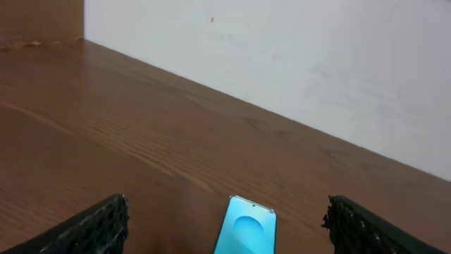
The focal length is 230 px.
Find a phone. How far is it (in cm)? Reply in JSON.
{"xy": [249, 224], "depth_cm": 28.7}
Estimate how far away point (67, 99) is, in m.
0.396
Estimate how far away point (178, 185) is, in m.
0.316
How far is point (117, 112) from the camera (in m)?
0.410
